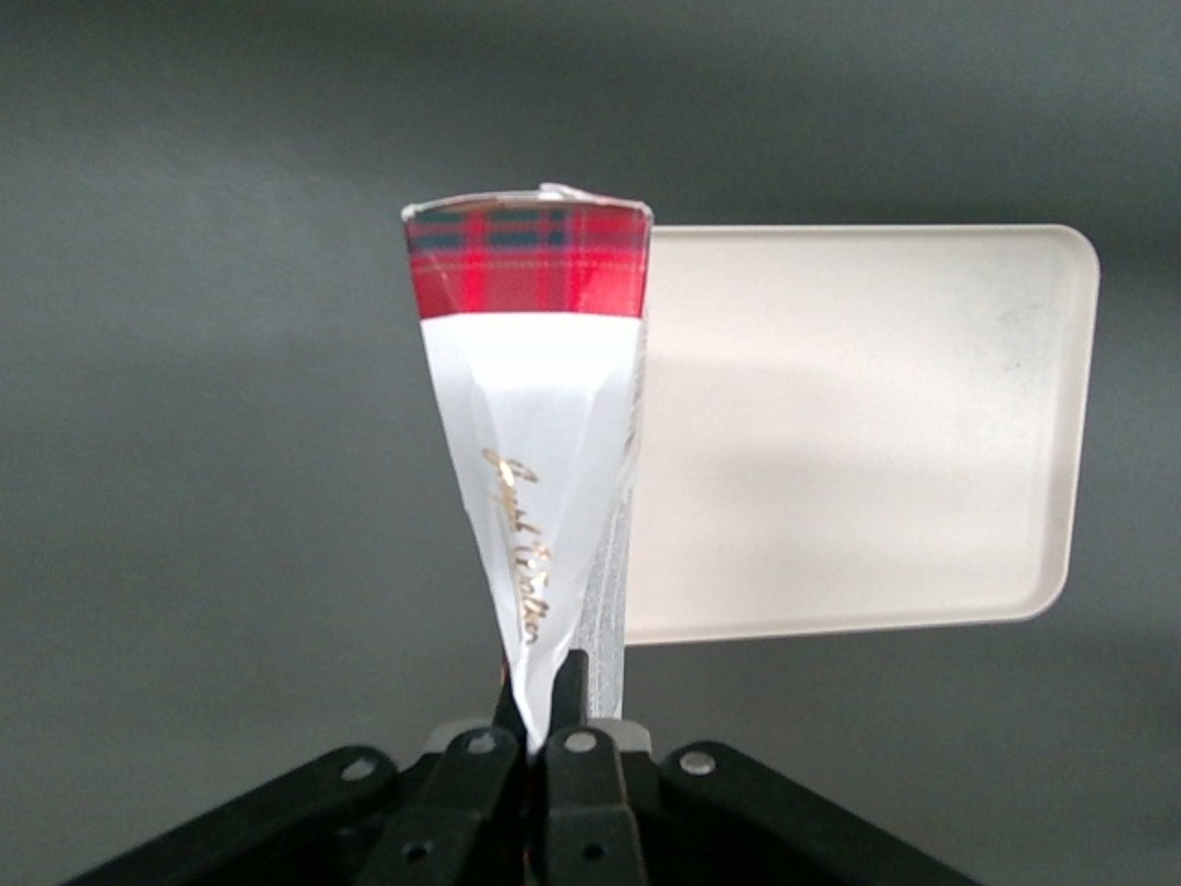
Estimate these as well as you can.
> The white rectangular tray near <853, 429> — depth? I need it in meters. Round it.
It's roughly 0.46 metres from the lens.
